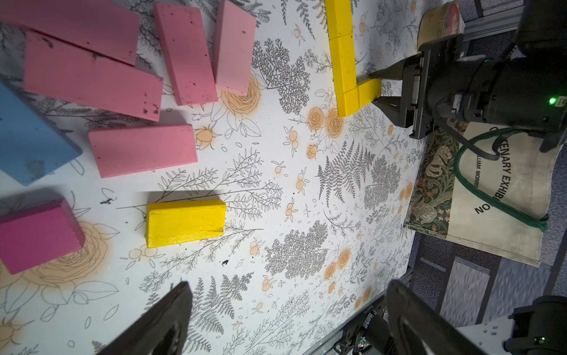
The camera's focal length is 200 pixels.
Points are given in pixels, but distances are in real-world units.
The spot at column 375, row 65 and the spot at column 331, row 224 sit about 10 inches from each other.
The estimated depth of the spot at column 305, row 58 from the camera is 9 inches.
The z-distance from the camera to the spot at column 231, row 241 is 8 inches.
